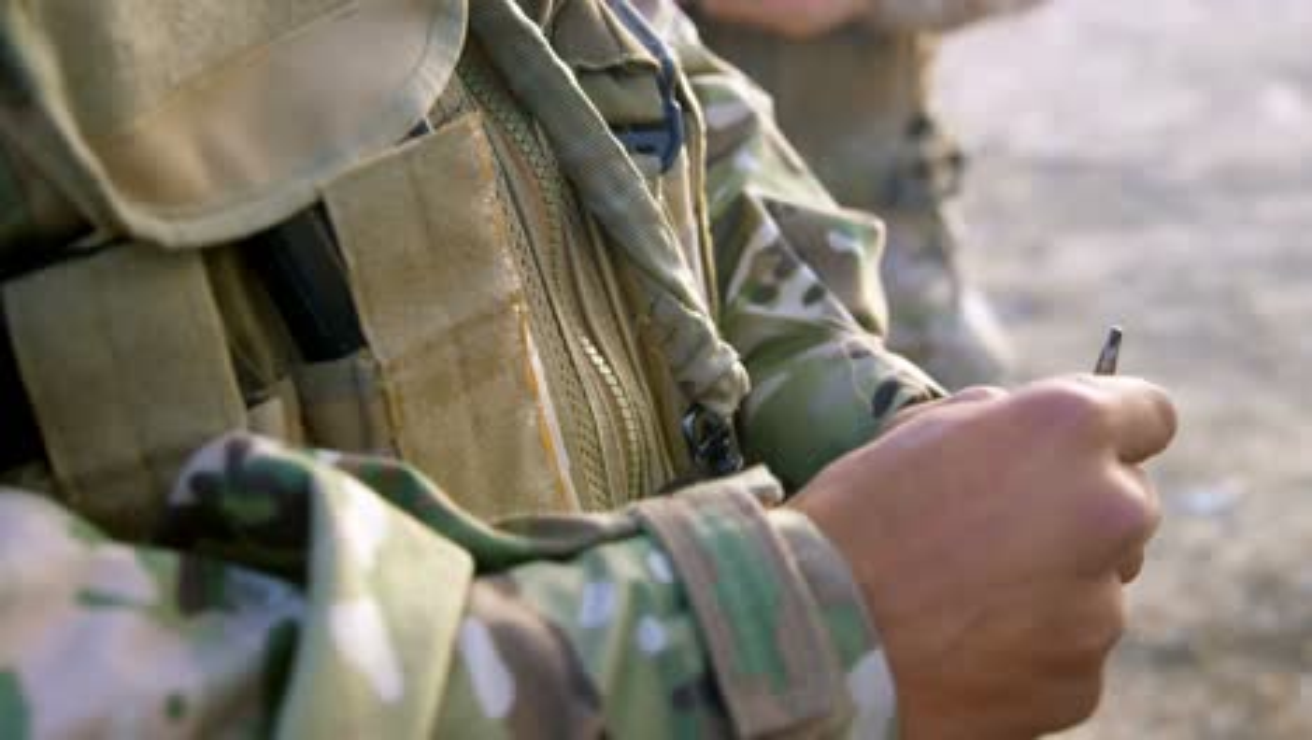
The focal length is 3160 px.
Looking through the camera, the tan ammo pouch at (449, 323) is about 132.6 cm away.
